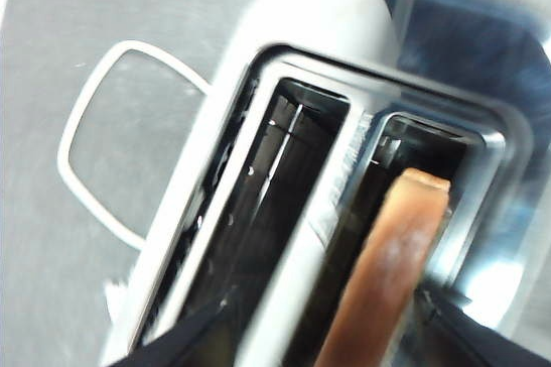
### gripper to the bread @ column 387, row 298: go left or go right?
right

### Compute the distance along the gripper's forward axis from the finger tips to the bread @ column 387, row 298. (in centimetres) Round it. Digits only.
2

